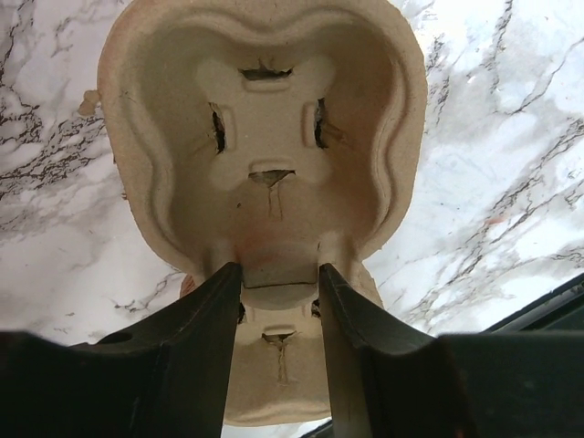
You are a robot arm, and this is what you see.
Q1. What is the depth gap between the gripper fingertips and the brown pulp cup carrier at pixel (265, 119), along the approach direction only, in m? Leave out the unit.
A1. 0.049

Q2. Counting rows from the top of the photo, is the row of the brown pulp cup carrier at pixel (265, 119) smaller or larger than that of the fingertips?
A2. smaller

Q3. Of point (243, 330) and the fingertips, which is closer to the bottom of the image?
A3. point (243, 330)

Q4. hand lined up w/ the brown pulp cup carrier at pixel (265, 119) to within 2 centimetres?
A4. nope

